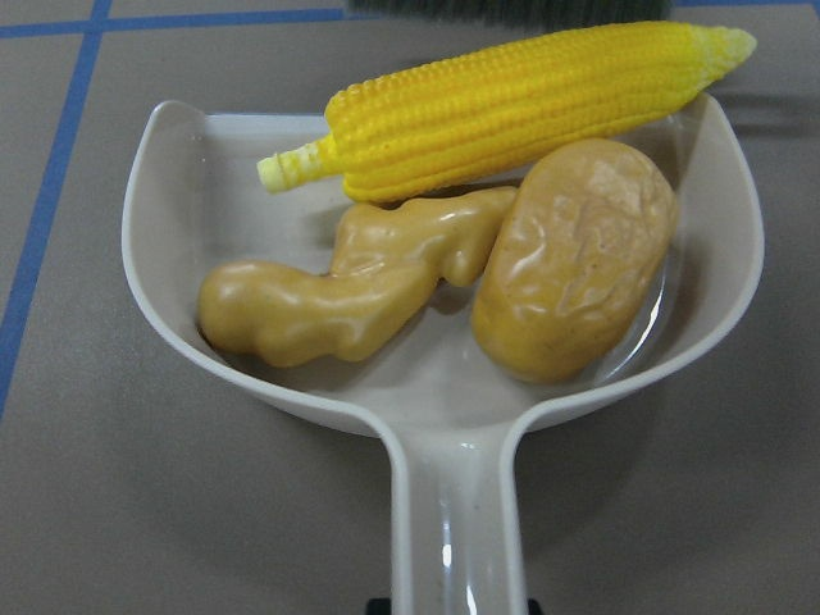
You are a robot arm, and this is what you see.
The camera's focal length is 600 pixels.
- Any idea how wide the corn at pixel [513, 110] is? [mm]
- Somewhere near 46 millimetres.
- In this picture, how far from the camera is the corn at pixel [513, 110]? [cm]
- It's roughly 22.0 centimetres from the lens.
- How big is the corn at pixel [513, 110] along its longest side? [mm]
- Maybe 208 millimetres.
